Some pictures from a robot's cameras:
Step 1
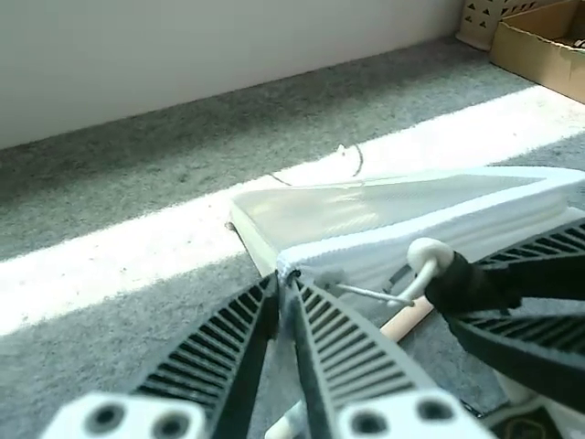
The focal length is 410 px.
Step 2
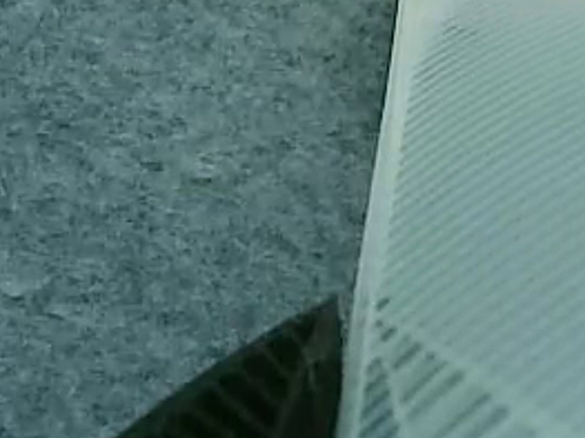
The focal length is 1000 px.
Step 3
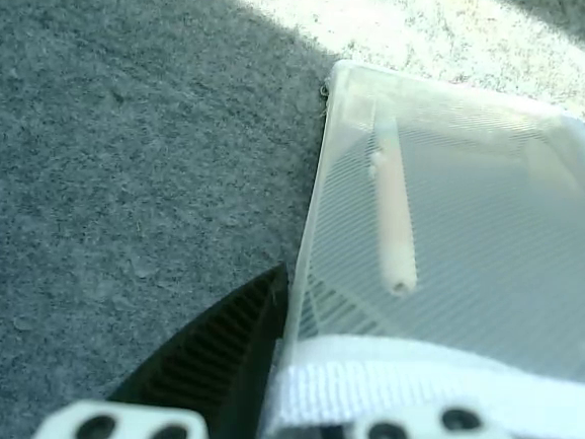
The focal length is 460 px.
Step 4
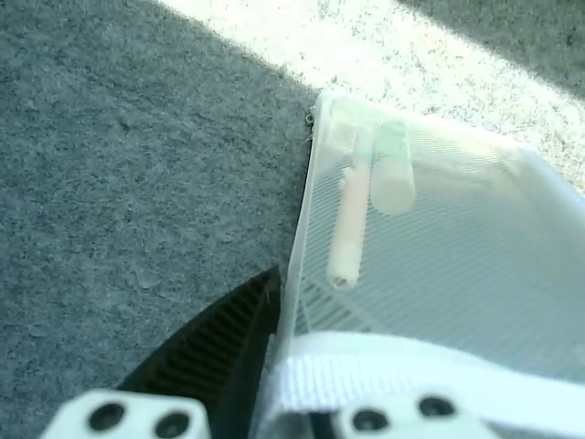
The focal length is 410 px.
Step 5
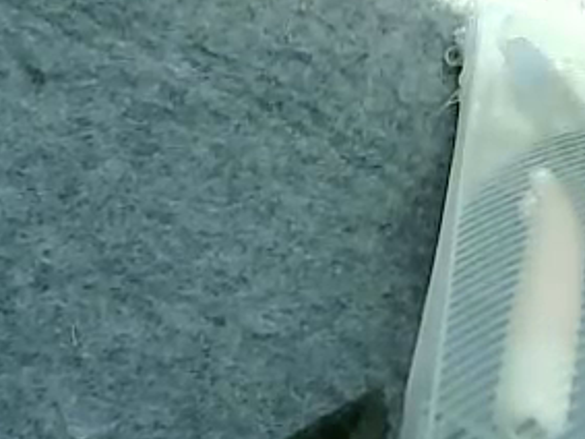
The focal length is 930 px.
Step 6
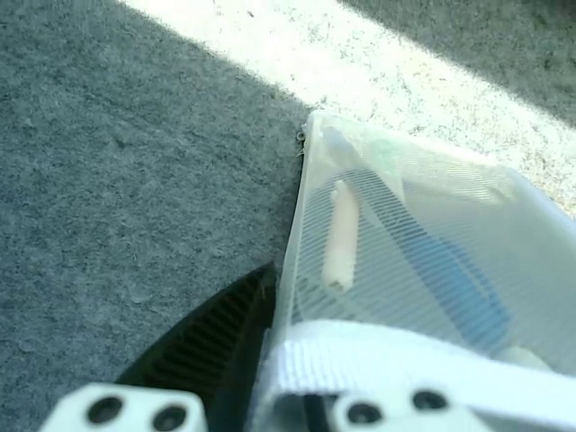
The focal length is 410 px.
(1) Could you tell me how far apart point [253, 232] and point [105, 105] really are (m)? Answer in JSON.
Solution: {"estimate_m": 0.110}
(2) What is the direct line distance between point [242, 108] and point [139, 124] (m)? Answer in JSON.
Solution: {"estimate_m": 0.060}
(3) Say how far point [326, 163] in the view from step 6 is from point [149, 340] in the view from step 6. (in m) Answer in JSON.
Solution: {"estimate_m": 0.145}
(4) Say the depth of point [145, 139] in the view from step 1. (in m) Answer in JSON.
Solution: {"estimate_m": 0.430}
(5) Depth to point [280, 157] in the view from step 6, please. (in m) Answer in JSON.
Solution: {"estimate_m": 0.244}
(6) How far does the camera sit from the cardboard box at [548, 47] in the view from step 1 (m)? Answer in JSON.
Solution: {"estimate_m": 0.477}
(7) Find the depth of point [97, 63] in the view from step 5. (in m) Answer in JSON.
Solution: {"estimate_m": 0.248}
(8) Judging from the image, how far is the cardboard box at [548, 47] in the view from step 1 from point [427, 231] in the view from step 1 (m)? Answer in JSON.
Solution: {"estimate_m": 0.464}
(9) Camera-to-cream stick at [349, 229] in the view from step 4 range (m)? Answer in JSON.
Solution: {"estimate_m": 0.168}
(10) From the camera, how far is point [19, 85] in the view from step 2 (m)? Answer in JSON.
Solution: {"estimate_m": 0.254}
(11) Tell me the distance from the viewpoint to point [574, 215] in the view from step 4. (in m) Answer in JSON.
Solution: {"estimate_m": 0.190}
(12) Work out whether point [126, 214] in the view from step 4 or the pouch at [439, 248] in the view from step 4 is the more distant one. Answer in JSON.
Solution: {"estimate": "point [126, 214] in the view from step 4"}
